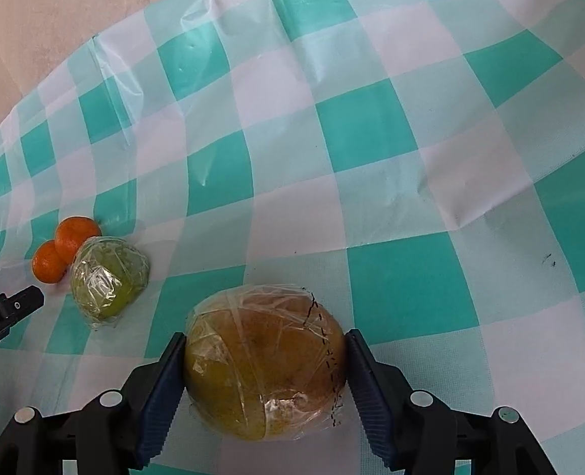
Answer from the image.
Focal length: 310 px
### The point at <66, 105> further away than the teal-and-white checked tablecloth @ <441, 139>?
Yep

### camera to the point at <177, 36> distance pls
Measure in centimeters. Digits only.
22

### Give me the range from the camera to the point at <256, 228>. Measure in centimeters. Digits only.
19

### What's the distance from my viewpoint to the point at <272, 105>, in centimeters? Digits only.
22

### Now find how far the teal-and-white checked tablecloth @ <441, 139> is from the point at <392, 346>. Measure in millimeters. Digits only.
126

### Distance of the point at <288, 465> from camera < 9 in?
Yep

